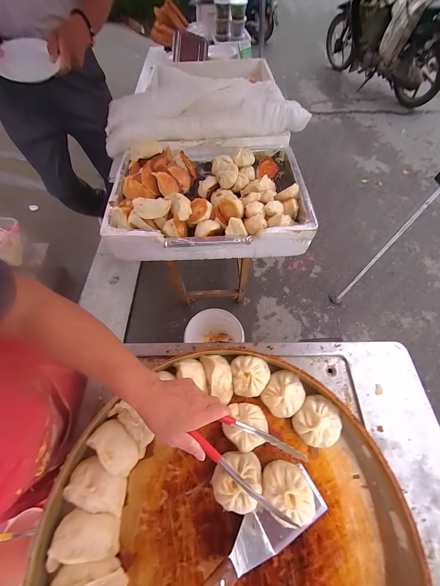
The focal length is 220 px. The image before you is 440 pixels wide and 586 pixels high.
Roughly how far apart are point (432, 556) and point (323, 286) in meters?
1.19

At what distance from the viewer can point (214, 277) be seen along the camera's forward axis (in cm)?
146.5

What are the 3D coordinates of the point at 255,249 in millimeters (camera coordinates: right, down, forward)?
(107, -129, 669)

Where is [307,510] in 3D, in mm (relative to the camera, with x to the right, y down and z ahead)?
(134, 333, 340)

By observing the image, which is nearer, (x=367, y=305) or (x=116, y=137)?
(x=116, y=137)

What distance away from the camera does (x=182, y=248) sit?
0.65 m

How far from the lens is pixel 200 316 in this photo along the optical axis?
3.482ft

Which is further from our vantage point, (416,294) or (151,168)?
(416,294)

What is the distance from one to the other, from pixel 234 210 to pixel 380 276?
127.7 cm

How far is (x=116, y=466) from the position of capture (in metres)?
0.37

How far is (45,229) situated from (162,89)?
1345mm

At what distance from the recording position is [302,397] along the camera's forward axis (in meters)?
0.43

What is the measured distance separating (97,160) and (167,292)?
0.80m

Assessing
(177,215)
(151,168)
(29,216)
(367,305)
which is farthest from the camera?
(29,216)

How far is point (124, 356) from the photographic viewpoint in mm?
318

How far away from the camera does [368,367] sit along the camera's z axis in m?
0.51

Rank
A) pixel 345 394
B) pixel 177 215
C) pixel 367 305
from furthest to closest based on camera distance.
pixel 367 305
pixel 177 215
pixel 345 394

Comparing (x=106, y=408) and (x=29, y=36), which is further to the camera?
(x=29, y=36)

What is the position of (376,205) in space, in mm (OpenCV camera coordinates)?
(1225, -684, 1751)

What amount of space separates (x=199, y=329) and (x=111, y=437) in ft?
2.38

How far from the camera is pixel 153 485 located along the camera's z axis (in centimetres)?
39.1

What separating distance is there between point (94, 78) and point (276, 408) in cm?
125.2

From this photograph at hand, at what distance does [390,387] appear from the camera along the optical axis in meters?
0.49
